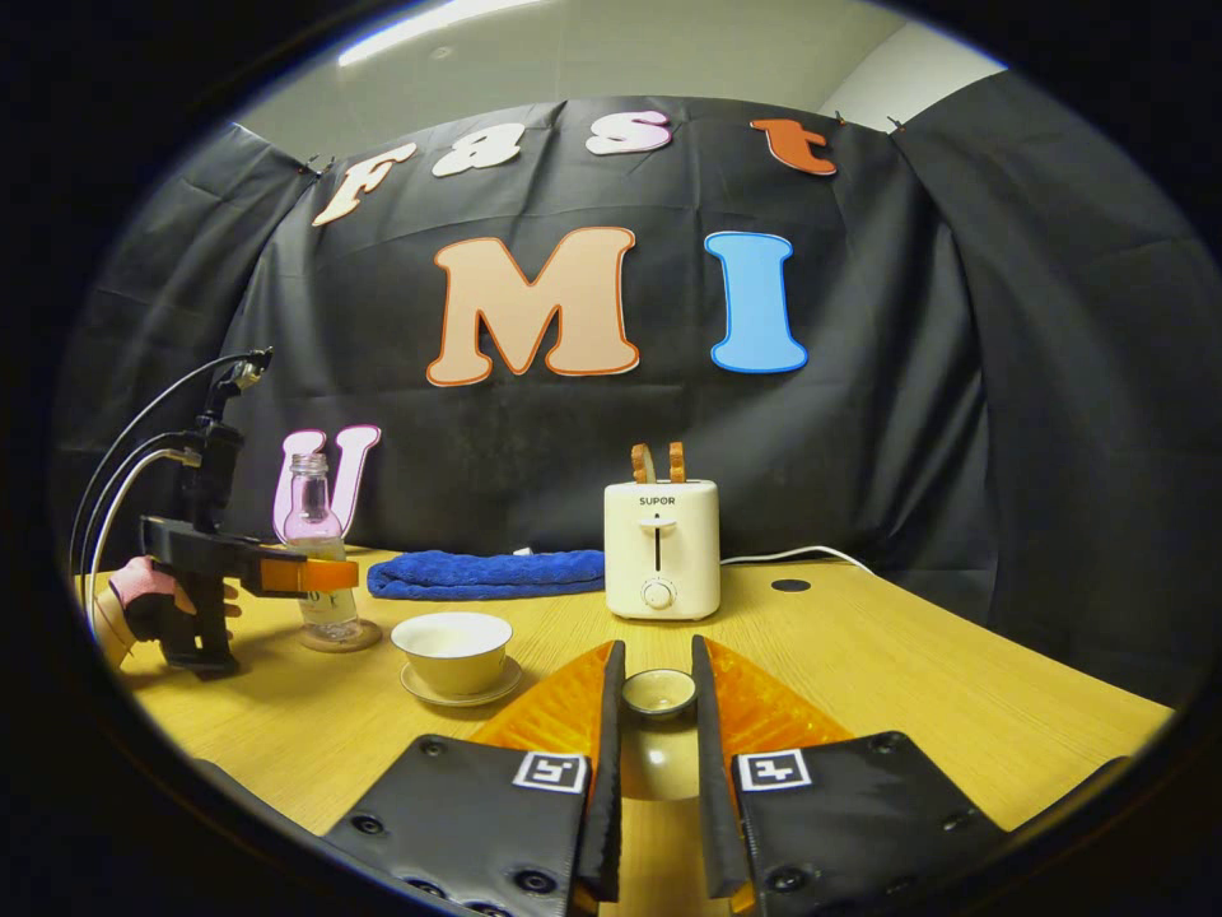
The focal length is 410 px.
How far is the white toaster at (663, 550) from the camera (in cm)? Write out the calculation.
True span ≈ 12.5 cm
Edges: (605, 552), (718, 549)
Span in pixels = sqrt((718 - 605)^2 + (552 - 549)^2) = 113 px
Depth = focal length * true span / span in pixels = 410 * 12.5 / 113 = 45.4 cm
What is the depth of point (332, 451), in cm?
68.0
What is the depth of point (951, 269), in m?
0.567
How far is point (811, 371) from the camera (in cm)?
64.7
